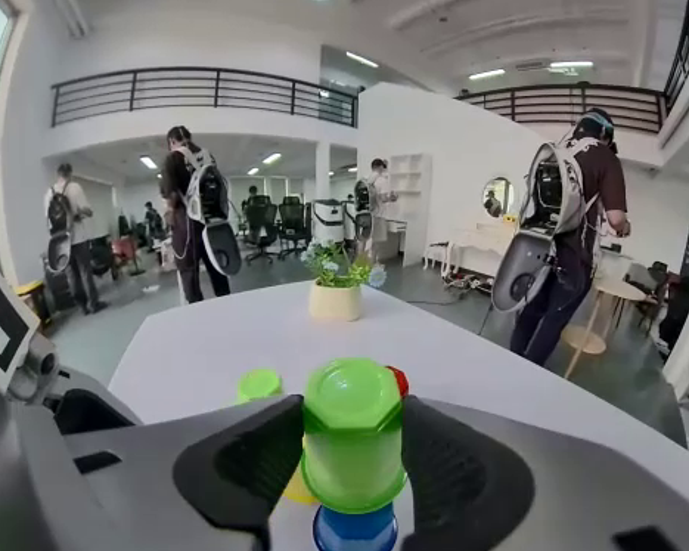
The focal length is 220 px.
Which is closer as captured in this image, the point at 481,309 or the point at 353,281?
the point at 353,281

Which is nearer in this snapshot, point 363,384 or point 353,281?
point 363,384

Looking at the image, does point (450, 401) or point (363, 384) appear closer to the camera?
point (363, 384)

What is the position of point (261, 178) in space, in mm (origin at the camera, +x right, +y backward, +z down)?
(-1915, -4846, -2261)

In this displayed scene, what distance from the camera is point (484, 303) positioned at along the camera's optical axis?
2.281 meters

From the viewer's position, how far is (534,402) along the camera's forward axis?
0.792ft

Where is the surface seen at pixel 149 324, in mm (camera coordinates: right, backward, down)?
(-487, -453, 115)

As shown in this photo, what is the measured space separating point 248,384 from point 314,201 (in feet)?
13.516

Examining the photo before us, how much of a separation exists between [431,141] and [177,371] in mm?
4103

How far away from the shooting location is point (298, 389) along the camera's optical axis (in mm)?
299

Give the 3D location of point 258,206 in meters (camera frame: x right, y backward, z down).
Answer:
(-1.413, -3.523, -1.150)

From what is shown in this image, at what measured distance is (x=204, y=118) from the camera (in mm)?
3137

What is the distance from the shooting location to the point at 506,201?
2.569 metres

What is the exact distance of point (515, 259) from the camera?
39.74 inches

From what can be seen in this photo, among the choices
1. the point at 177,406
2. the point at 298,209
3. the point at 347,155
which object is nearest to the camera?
the point at 177,406

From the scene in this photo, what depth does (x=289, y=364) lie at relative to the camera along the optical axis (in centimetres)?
35.2

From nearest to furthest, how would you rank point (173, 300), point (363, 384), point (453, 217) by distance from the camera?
1. point (363, 384)
2. point (173, 300)
3. point (453, 217)

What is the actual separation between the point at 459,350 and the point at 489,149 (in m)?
3.477

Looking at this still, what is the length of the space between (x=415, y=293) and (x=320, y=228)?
2215 mm

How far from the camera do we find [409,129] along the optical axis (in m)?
3.449

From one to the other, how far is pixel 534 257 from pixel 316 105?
490.7 cm

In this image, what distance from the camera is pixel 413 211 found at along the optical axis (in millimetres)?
3636

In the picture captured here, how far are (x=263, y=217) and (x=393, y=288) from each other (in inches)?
95.41
